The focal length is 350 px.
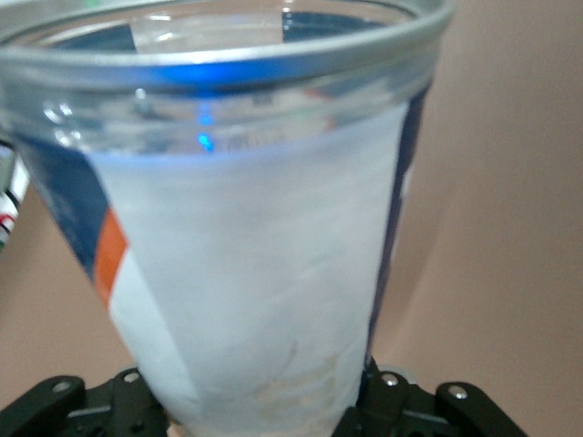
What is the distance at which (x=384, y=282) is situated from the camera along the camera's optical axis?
0.884ft

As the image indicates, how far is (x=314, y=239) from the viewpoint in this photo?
0.088 m

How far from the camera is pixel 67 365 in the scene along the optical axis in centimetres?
35.7

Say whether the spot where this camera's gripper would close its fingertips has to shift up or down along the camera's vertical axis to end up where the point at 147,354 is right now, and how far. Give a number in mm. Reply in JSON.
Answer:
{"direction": "up", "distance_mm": 29}

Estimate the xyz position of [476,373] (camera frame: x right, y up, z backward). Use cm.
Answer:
(14.1, -11.7, -27.0)

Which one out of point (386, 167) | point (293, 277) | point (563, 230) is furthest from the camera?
point (563, 230)

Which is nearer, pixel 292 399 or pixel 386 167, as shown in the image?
pixel 292 399

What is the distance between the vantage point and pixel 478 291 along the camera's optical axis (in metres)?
0.274

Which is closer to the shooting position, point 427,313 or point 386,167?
point 386,167

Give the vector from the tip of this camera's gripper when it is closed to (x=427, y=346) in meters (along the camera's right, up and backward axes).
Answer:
(0.117, -0.037, -0.116)

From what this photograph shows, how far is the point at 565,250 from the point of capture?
0.262 m

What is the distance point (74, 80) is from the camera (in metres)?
0.099

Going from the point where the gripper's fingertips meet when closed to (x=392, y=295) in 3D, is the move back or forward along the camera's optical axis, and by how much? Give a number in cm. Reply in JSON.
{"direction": "forward", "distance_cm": 12.5}

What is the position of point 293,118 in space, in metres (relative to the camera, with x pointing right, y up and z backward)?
(0.000, 0.031, -0.106)

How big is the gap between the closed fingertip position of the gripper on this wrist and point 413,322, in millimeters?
161

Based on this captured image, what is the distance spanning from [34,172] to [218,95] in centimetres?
5.9

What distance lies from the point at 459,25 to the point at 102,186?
1.055ft

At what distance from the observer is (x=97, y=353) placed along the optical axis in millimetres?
350

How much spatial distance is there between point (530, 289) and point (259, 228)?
27.2 centimetres

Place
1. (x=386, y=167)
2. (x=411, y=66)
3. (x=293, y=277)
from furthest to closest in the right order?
1. (x=411, y=66)
2. (x=386, y=167)
3. (x=293, y=277)

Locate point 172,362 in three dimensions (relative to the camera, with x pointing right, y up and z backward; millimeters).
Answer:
(-30, -35, -87)

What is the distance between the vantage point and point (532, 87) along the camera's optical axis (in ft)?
0.901

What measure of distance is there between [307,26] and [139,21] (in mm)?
99

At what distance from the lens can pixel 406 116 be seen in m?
0.253

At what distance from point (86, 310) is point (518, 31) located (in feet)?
1.531

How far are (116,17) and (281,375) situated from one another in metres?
0.212

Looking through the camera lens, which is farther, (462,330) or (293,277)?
(462,330)
